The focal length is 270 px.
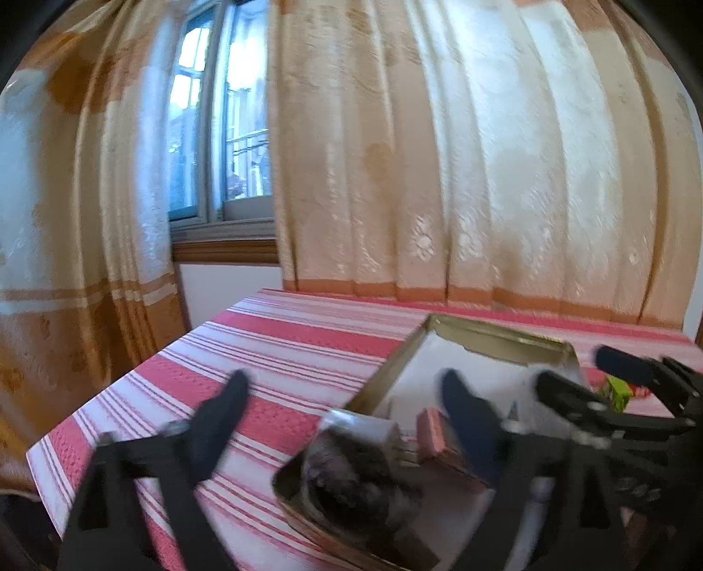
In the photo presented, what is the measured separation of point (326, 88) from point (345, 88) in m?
0.035

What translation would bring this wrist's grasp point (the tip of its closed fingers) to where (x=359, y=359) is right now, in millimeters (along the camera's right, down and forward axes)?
(19, 39, 199)

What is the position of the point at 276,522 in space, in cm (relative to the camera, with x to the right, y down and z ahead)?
(-4.7, 15.2, 13.3)

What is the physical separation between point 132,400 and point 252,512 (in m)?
0.209

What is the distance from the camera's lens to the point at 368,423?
0.146 meters

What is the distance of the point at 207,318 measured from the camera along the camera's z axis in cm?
78.1

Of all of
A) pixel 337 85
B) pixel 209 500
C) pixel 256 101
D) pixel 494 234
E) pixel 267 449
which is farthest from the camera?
pixel 256 101

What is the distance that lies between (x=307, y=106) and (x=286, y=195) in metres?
0.186

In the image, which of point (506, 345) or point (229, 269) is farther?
point (229, 269)

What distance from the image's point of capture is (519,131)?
322mm

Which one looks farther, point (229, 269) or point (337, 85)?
point (229, 269)

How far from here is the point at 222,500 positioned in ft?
0.473

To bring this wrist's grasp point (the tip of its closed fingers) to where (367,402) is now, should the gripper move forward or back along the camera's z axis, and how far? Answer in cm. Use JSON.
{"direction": "forward", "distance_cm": 8.4}

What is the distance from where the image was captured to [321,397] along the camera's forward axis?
0.869 ft

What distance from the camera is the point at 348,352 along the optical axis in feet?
1.138

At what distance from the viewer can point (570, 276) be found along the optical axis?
1.258 feet

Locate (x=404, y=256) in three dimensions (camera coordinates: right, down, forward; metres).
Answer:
(0.108, -0.080, 0.472)

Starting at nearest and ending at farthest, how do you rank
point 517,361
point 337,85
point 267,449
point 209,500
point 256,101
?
point 209,500, point 267,449, point 517,361, point 337,85, point 256,101

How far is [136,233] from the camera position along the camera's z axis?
0.565m

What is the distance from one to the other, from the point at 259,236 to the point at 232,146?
0.365 meters

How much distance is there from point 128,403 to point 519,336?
479mm

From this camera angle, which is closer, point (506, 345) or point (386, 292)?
point (506, 345)

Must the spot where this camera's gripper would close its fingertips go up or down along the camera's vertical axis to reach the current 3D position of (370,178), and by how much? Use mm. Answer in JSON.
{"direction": "up", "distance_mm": 248}

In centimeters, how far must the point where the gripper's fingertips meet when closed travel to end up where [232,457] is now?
14.6

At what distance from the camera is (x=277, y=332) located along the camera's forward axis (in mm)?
398

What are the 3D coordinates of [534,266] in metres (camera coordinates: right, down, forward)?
(0.346, -0.062, 0.396)

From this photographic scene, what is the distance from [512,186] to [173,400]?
596 millimetres
